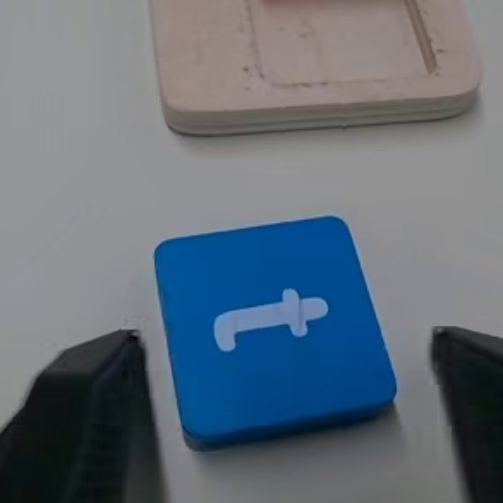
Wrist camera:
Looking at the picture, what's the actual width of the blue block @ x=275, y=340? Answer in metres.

0.031

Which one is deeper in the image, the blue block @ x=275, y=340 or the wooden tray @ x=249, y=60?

wooden tray

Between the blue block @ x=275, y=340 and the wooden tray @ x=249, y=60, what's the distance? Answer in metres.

0.060

